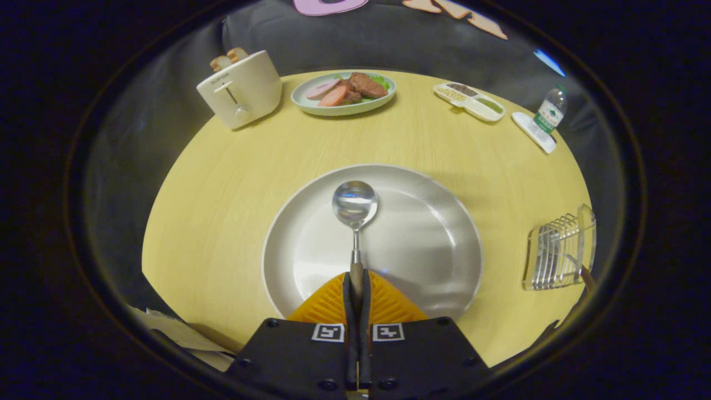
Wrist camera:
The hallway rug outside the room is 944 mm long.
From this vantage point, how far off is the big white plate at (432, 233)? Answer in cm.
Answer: 18.7 centimeters
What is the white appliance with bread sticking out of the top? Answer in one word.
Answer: Toaster
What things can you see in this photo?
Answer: A toaster, a dish of meat, a divided tray, a bottle, a wire rack, a large plate and a spoon are on or above a table, with a gripper in front.
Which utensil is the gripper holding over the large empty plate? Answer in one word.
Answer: Spoon
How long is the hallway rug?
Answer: 944 mm
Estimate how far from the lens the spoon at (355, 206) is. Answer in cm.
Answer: 18.8 centimeters
